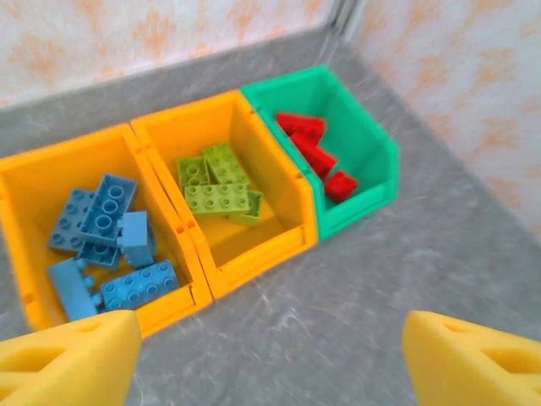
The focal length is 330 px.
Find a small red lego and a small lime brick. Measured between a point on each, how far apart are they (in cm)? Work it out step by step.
Small red lego: at (341, 186), depth ≈ 39.4 cm
Small lime brick: at (224, 165), depth ≈ 37.8 cm
Offset in the image plane ≈ 13.8 cm
Depth offset = 39.4 − 37.8 = 1.6 cm
Total distance = √(offset in the image plane² + depth offset²) = √(13.8² + 1.6²) = 13.9 cm
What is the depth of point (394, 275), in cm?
37.8
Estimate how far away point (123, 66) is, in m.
0.46
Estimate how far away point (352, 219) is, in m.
0.36
